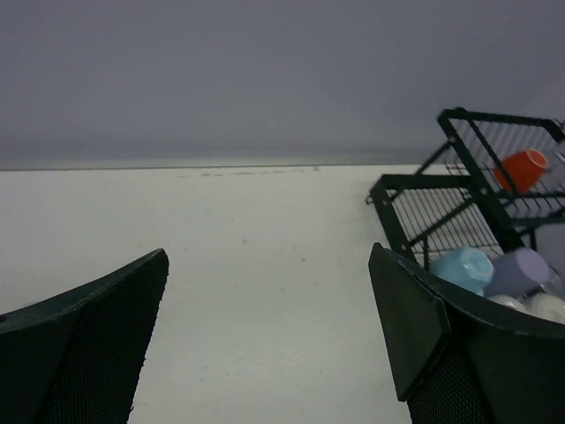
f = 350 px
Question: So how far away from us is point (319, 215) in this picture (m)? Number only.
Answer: 0.67

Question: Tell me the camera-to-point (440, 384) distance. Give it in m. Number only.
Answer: 0.09

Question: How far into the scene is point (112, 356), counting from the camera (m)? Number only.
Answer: 0.10

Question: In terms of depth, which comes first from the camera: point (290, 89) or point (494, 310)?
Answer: point (494, 310)

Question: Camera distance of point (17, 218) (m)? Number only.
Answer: 0.51

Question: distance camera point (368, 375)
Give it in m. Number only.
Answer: 0.53

